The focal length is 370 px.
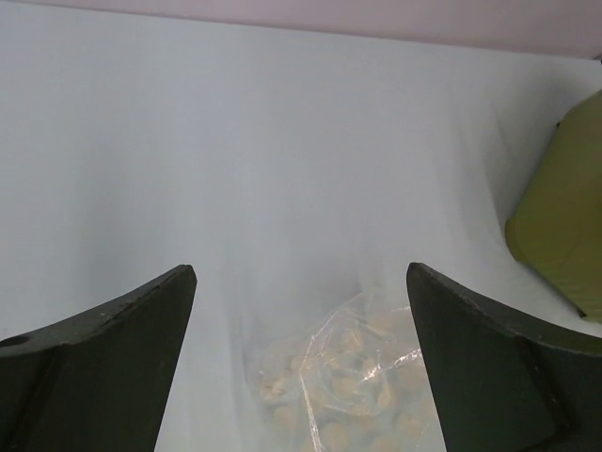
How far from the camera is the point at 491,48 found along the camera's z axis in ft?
2.041

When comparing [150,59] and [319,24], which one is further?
[319,24]

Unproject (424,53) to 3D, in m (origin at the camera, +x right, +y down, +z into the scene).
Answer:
(0.184, -0.266, 0.560)

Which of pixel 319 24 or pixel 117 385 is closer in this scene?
pixel 117 385

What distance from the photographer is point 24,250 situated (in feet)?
1.165

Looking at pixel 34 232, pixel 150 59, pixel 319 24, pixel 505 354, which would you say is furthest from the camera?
pixel 319 24

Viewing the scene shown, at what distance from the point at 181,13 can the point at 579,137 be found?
567 millimetres

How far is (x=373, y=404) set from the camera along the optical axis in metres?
0.411

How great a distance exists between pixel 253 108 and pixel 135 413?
16.54 inches

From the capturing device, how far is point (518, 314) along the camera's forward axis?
0.306ft

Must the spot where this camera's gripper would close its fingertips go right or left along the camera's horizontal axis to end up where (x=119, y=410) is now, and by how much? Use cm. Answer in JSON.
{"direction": "left", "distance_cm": 4.4}

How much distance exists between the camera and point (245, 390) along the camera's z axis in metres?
0.378

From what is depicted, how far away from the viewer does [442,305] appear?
4.47 inches

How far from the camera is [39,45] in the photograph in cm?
39.4

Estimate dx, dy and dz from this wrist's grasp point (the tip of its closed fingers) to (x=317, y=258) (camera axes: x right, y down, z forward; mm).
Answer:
(17, 22, 300)

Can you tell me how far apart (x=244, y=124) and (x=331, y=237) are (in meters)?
0.179

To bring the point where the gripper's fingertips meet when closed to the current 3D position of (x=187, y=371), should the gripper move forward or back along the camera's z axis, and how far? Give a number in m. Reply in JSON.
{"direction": "forward", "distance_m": 0.221}

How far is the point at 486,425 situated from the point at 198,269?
0.354 m

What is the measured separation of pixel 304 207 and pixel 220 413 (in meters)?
0.248

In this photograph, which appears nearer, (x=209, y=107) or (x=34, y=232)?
(x=34, y=232)

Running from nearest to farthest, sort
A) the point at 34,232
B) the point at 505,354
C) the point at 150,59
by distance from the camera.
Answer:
1. the point at 505,354
2. the point at 34,232
3. the point at 150,59

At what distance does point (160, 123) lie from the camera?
0.429 m

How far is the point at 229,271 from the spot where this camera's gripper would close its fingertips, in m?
0.278

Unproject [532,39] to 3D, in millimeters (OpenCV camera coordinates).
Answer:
(389, -318, 617)

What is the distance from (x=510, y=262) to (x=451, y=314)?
1.617ft

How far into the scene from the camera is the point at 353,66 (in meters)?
0.515

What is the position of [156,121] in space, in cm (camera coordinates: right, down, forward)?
(-17.5, -12.2, 42.7)
